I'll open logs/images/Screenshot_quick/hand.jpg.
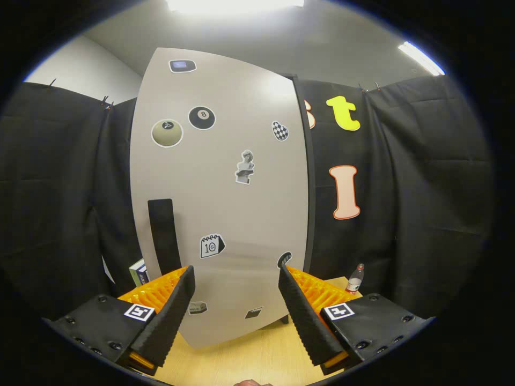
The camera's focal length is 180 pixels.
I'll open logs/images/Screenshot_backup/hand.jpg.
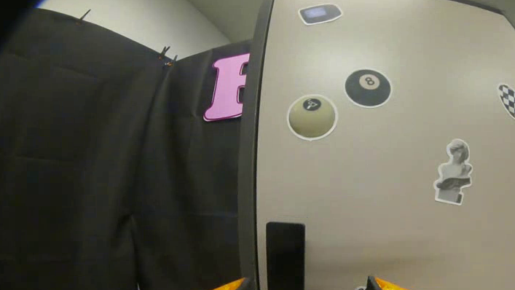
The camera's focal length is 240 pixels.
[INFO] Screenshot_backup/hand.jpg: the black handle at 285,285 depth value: 17 cm.
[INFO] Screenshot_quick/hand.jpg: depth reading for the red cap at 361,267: 57 cm.
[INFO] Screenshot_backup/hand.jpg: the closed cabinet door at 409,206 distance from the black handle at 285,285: 13 cm.
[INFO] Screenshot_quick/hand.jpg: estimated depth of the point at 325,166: 85 cm.
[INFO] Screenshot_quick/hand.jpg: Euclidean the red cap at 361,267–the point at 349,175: 54 cm.
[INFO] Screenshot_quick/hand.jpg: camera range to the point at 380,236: 82 cm.
